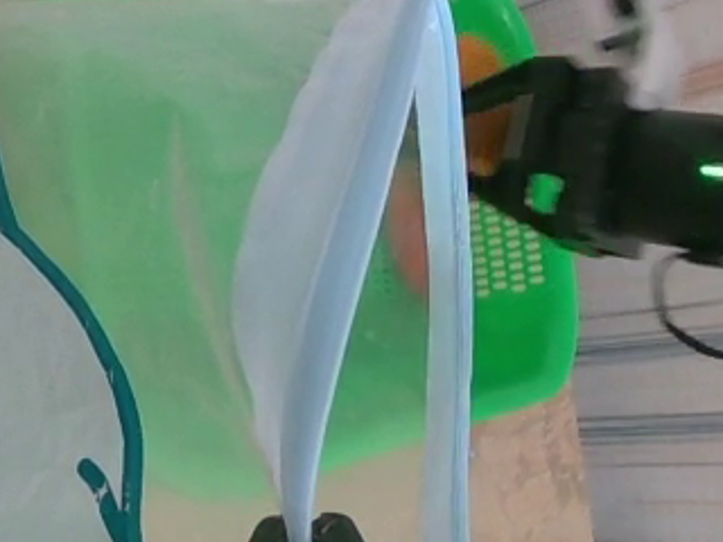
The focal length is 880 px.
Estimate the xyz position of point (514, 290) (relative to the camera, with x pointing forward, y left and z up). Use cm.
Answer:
(58.1, -9.7, -1.2)

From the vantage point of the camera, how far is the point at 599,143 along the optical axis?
1.146 ft

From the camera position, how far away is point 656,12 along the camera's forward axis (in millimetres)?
374

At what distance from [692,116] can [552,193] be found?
0.065 metres

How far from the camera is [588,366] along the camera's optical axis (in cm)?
85.0

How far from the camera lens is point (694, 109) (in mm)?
792

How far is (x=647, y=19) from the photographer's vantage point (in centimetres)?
37.3

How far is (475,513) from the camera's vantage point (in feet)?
2.057

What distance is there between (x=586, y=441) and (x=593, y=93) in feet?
1.843

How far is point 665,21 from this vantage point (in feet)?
1.246

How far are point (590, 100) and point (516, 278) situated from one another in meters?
0.240

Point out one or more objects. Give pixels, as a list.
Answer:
- pale blue zipper (355, 168)

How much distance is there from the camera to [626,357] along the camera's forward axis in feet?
2.720

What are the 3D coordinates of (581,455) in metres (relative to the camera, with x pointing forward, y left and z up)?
(0.774, -0.187, -0.157)
